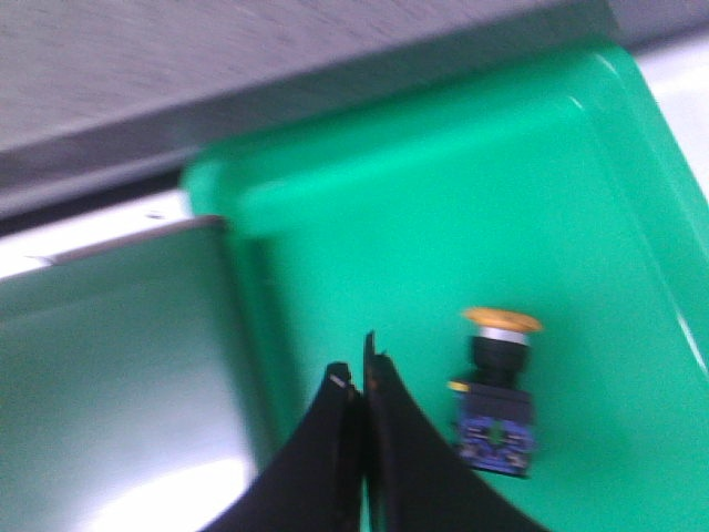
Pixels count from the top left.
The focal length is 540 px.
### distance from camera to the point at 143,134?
0.252 m

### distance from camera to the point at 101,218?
0.304 m

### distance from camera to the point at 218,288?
0.240 m

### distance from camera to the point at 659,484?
0.273 m

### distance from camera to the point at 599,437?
0.280 m

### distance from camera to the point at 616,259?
0.306 m

